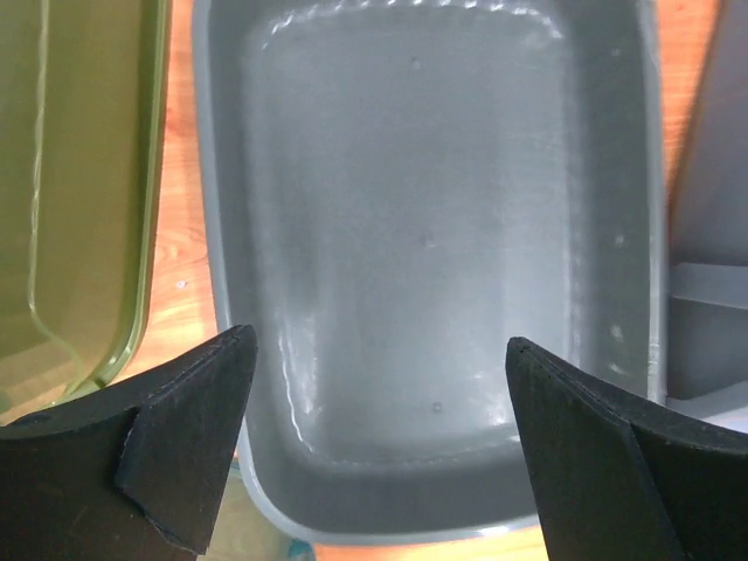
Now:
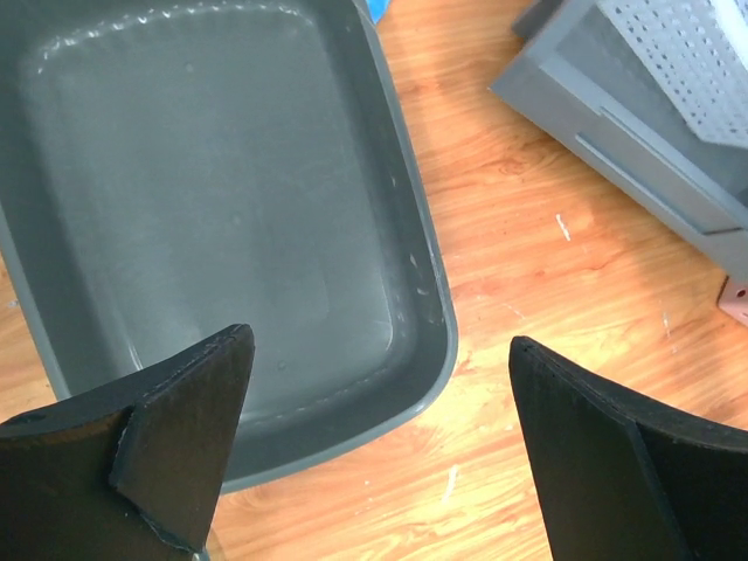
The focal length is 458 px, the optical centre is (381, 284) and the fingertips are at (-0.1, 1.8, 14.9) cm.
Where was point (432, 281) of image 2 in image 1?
[642, 365]
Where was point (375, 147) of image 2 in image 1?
[600, 193]
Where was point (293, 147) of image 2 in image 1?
[506, 174]
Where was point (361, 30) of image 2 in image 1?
[637, 59]
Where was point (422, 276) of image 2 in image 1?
[627, 354]
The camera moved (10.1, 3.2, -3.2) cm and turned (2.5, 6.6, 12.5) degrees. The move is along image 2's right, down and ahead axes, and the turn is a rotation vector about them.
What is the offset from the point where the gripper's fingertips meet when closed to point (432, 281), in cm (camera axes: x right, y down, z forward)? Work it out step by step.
Same point in image 1: (642, 365)
Lens distortion: small
Without the rotation = (642, 365) rotated by (-2.5, -6.6, -12.5) degrees = (590, 330)
Parallax in x = 590 - 432 = 158 px
Pixels from centre = 590 - 381 = 209 px
Depth = (focal length × move right - pixels from centre × move ahead) / parallax = (458 × 10.1 - 209 × (-3.2)) / 158 = (4625.8 - (-668.8)) / 158 = 5294.6 / 158 = 33.5 cm
Right of the camera = (x - centre x) × depth / focal length = (432 - 381) × 33.5 / 458 = 3.7 cm
Down from the camera = (y - centre y) × depth / focal length = (281 - 284) × 33.5 / 458 = -0.2 cm
Offset = (right, down, depth) - fingertips = (3.7, -0.2, 33.5) - (-0.1, 1.8, 14.9) = (3.8, -2.0, 18.6) cm
Would the fingertips close on that exact spot? no
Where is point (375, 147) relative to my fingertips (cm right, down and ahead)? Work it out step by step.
Same point in image 1: (600, 193)
Lens distortion: small
Without the rotation = (600, 193) rotated by (-2.5, -6.6, -12.5) degrees = (516, 180)
Parallax in x = 516 - 375 = 141 px
Pixels from centre = 516 - 381 = 135 px
Depth = (focal length × move right - pixels from centre × move ahead) / parallax = (458 × 10.1 - 135 × (-3.2)) / 141 = (4625.8 - (-432)) / 141 = 5057.8 / 141 = 35.9 cm
Right of the camera = (x - centre x) × depth / focal length = (375 - 381) × 35.9 / 458 = -0.5 cm
Down from the camera = (y - centre y) × depth / focal length = (147 - 284) × 35.9 / 458 = -10.7 cm
Offset = (right, down, depth) - fingertips = (-0.5, -10.7, 35.9) - (-0.1, 1.8, 14.9) = (-0.4, -12.5, 21.0) cm
Would the fingertips close on that exact spot? no
